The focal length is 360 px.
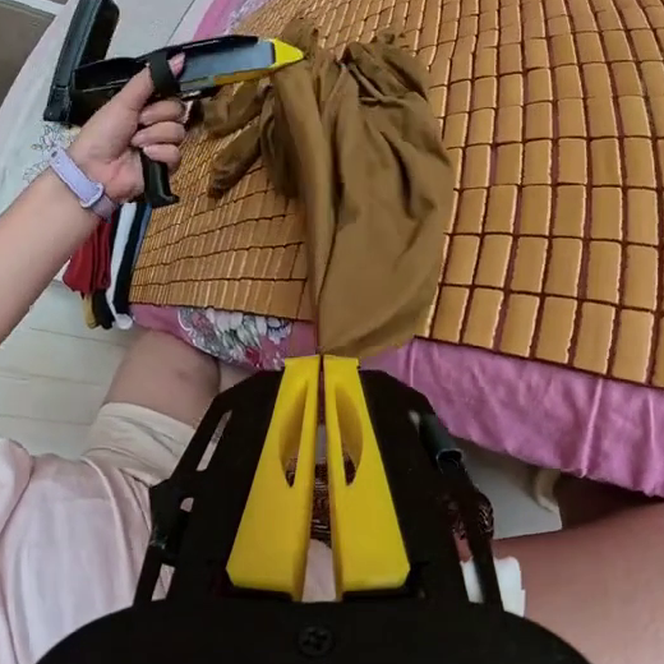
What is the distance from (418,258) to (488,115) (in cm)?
13.1

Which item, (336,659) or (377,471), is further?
(377,471)

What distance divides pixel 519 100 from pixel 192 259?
1.551ft

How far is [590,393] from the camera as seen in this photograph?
0.544ft

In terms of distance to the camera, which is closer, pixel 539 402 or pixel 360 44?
pixel 539 402

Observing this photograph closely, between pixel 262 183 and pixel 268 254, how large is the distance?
0.362 ft

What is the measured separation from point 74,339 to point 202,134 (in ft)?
2.71

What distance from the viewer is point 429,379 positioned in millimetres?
241

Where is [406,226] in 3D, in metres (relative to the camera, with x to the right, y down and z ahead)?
(0.058, -0.081, 0.266)

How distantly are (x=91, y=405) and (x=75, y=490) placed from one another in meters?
1.16

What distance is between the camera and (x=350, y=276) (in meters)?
0.28

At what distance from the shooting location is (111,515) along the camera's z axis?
0.19 m

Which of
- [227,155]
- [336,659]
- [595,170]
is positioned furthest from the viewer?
[227,155]

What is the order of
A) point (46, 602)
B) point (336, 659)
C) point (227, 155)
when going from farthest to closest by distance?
point (227, 155), point (46, 602), point (336, 659)

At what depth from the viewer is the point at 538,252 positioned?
19.6 cm

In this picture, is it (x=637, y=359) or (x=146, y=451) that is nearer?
(x=637, y=359)

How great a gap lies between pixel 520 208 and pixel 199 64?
0.843 feet

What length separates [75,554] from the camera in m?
0.15

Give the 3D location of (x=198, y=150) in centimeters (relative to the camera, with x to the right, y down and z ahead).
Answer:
(-26.1, -36.6, 63.3)

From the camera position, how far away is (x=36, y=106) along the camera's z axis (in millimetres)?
736

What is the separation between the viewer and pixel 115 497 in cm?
20.5

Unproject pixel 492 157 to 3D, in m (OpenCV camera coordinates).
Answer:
(0.116, -0.127, 0.229)

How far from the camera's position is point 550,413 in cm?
18.6
